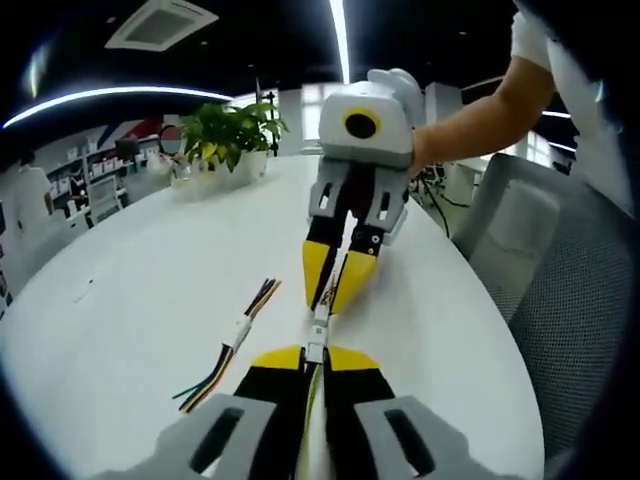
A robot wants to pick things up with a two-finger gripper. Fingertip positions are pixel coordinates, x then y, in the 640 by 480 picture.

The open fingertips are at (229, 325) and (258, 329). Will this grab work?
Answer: Yes

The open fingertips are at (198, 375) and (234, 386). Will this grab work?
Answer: No

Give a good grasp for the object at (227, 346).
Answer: [[232, 318], [263, 325]]

